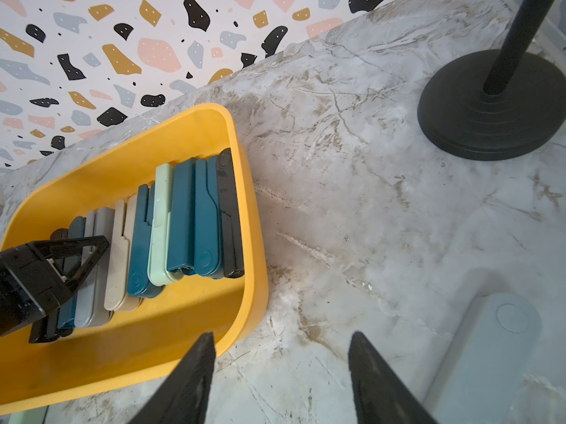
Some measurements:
Is point column 255, row 245 or is point column 377, row 49 the farther one from the camera?
Answer:
point column 377, row 49
What's the distance to point column 31, row 221 from the camera position in cm? Round it. Number only.
Answer:
34
I need the actual distance from point column 255, row 245 to point column 182, row 15, not the on-screen one. In cm, please. Round it. Number only.
Answer:
34
At what distance from the camera does point column 562, row 372 appear in cm? Round it. Number only.
Answer:
16
quick check: point column 246, row 276 or point column 182, row 15 closer to cam?
Answer:
point column 246, row 276
From the camera, how far is point column 466, row 279 in cm? Round it. Number only.
Answer:
19
Could you tell me how far apart point column 31, row 221 and point column 562, row 372 really are in cm? Round it. Number only.
Answer:
58
Distance, point column 377, row 49 to point column 466, row 279 in cm? Round it. Number only.
Answer:
27
